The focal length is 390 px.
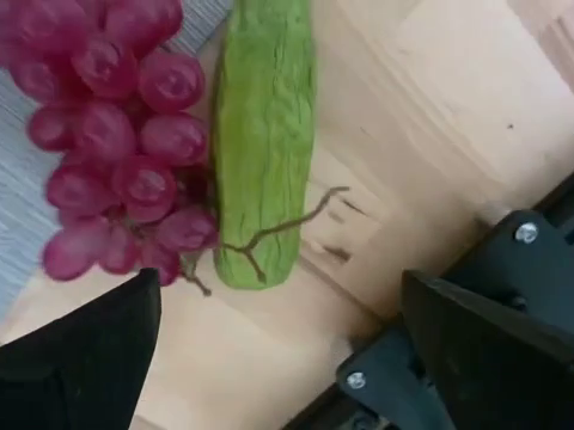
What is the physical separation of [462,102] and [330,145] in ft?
0.204

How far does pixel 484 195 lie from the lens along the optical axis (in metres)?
0.202

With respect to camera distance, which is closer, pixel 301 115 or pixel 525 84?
pixel 301 115

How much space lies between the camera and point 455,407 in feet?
0.289

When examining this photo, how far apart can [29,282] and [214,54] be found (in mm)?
142

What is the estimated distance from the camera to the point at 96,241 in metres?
0.131

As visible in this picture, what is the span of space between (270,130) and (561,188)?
158 mm

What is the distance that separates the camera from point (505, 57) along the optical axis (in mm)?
179

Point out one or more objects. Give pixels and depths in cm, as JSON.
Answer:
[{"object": "long green vegetable", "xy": [262, 131], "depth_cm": 13.4}]

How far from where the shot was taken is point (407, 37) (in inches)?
6.65

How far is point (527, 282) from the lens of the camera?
0.194 meters

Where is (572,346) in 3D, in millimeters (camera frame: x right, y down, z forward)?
(47, 22, 68)

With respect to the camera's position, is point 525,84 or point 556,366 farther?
point 525,84

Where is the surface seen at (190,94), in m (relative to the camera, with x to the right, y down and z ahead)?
(-0.030, -0.037, 0.117)

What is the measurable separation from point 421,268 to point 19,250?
20.3 cm

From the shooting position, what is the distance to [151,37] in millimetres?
119

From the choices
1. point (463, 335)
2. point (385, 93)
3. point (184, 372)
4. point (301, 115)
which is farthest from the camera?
point (184, 372)

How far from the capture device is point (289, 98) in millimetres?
134
